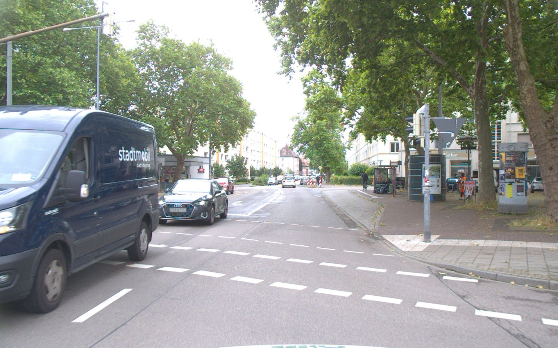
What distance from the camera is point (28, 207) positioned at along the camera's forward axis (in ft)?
15.9

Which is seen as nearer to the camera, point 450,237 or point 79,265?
point 79,265

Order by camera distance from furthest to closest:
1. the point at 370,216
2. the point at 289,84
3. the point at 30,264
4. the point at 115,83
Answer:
the point at 115,83
the point at 289,84
the point at 370,216
the point at 30,264

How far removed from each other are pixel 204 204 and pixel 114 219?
25.8 ft

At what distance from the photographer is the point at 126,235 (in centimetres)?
746

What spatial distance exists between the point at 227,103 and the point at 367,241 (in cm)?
3995

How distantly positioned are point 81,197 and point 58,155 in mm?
1437

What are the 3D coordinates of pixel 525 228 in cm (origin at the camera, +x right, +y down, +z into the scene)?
(749, 170, 1454)

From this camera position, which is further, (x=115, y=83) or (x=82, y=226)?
(x=115, y=83)

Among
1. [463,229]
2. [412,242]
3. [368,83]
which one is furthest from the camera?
[368,83]

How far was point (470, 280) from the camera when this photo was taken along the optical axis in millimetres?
7724

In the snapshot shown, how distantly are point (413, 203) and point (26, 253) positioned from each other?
25838 millimetres

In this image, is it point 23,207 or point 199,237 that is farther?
point 199,237

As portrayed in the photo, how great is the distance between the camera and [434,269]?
8611 mm

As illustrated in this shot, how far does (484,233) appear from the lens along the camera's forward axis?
13342 millimetres

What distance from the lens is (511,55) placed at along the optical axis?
15613 mm

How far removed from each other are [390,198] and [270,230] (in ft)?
76.2

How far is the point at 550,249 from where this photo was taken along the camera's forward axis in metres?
10.3

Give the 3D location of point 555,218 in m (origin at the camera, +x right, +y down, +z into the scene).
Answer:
(8.54, 1.43, 14.74)

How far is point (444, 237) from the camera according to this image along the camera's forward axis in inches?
499

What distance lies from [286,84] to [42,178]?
2152cm

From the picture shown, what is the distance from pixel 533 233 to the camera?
13051 mm

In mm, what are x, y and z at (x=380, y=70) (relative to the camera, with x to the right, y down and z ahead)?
(6286, -6276, 30508)
